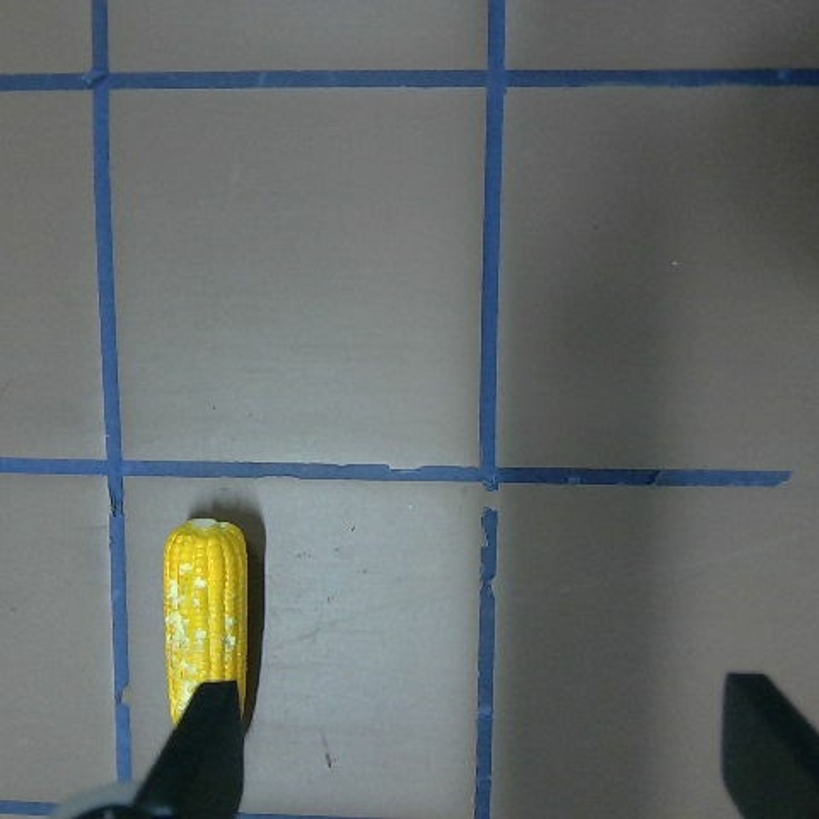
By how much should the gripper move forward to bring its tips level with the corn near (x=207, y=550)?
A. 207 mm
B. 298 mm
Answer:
B
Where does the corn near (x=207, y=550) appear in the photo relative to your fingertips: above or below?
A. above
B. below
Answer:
A
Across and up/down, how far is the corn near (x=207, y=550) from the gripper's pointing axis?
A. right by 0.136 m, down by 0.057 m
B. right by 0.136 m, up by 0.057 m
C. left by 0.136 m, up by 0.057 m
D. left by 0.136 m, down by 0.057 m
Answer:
D
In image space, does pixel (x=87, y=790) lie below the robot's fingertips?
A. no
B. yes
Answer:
B
